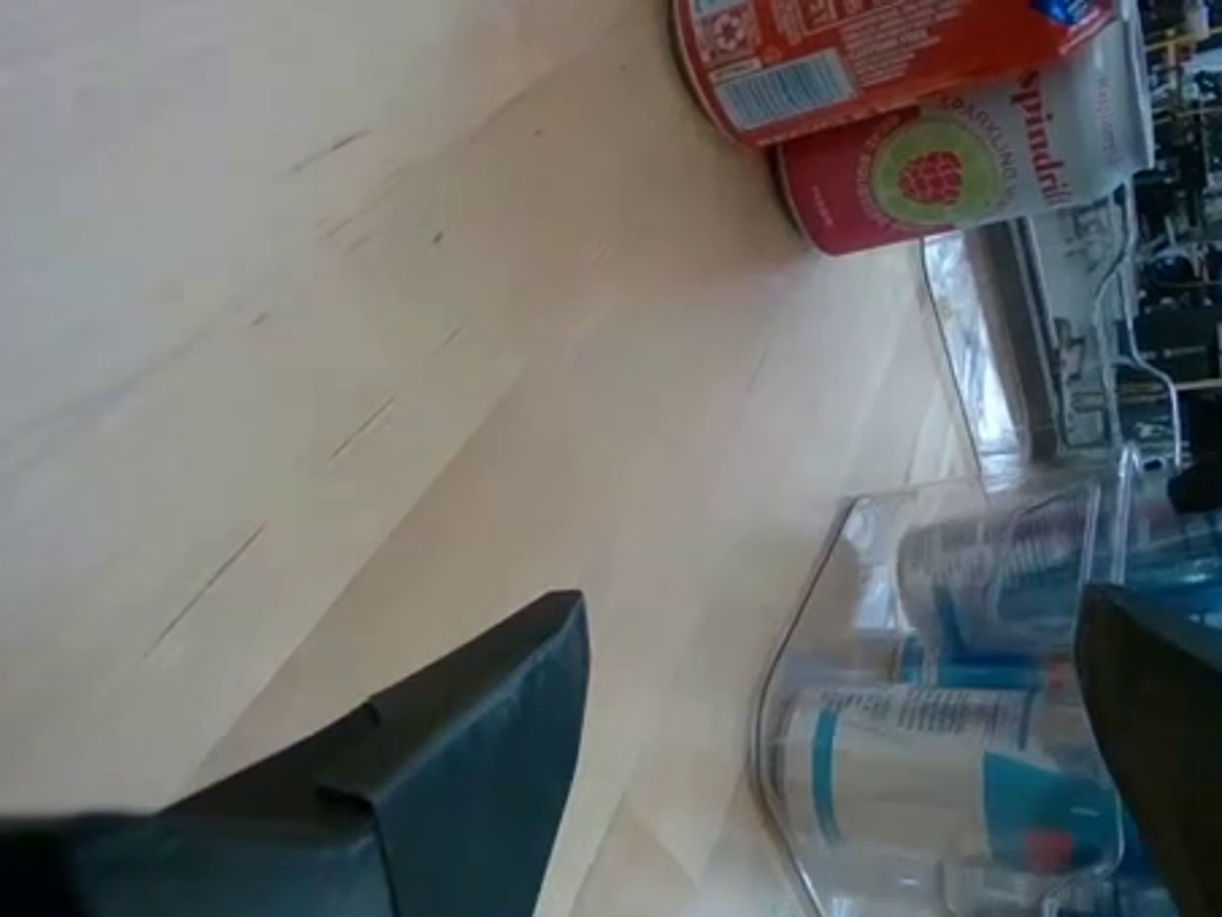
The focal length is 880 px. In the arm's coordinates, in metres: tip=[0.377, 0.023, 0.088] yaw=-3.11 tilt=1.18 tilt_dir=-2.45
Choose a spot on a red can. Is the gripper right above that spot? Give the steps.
Red can: at (1025, 147)
Going straight down, the gripper lands at: (322, 646)
Offset right in the image ~ 0.155 m
Offset up in the image ~ 0.161 m
Image right, in the arm's axes = (cos(yaw), sin(yaw)) = (cos(-3.11), sin(-3.11)) = (-1.000, -0.032)
Image up, in the arm's axes = (-sin(yaw), cos(yaw)) = (0.032, -1.000)
Move = offset right * image right + offset up * image up = 0.155 * (-1.000, -0.032) + 0.161 * (0.032, -1.000) = (-0.150, -0.166) m
Target = tip + move = (0.377, 0.023) + (-0.150, -0.166) = (0.227, -0.143) m
Length of the move = sqrt((-0.150)**2 + (-0.166)**2) = 0.224 m
Lined up (within 0.02 m)? 0.224 >= 0.02, so no
